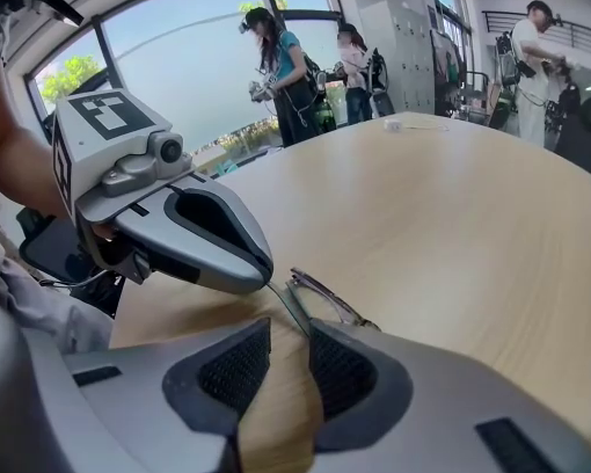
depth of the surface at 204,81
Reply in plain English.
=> It's 1234 mm away.
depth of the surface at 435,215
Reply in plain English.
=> It's 176 mm away.
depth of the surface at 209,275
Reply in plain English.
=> It's 109 mm away.
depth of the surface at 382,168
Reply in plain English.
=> It's 276 mm away.
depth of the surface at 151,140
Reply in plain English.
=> It's 102 mm away.
